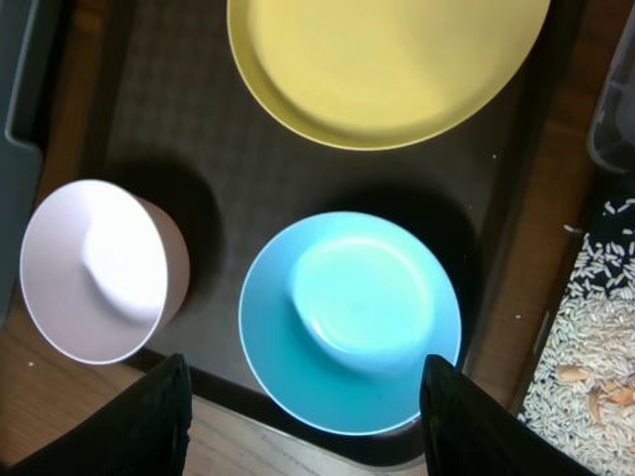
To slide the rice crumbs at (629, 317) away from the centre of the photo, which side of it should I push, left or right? left
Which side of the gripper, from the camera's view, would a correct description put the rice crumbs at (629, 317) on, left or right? right
